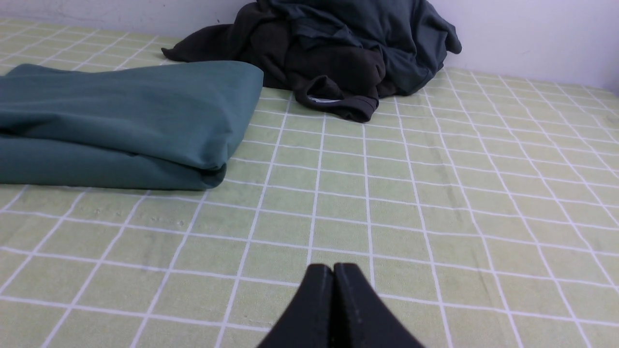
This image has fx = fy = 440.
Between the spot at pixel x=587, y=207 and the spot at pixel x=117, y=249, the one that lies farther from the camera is the spot at pixel x=587, y=207.
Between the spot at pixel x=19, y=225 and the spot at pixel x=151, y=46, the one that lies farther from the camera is the spot at pixel x=151, y=46.
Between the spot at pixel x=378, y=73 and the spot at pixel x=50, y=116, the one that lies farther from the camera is the spot at pixel x=378, y=73.
